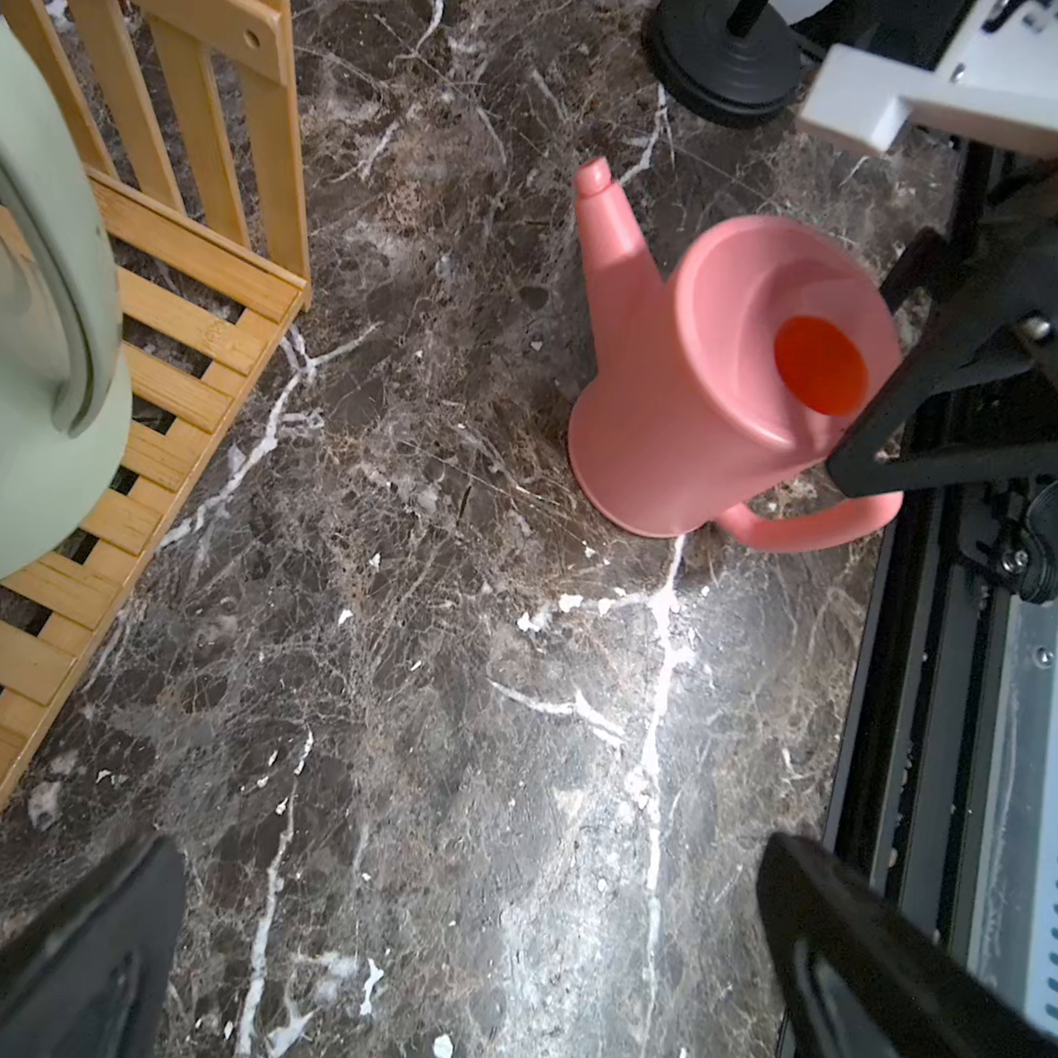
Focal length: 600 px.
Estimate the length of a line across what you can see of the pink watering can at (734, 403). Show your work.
Physical size ≈ 14.3 cm
Opposite edges: (731, 533), (739, 217)
Apparent size = √((739 − 731)² + (533 − 217)²) = 316 px
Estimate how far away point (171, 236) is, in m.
0.298
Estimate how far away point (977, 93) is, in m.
0.173
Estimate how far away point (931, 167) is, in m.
0.448
